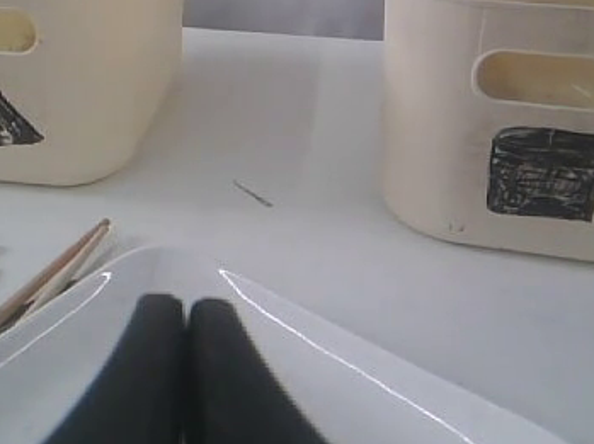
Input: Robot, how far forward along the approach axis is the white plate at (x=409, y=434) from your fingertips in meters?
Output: 0.17 meters
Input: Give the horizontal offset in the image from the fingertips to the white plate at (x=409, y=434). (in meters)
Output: right 0.09 meters
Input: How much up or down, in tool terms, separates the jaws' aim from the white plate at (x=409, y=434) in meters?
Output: down 0.16 meters
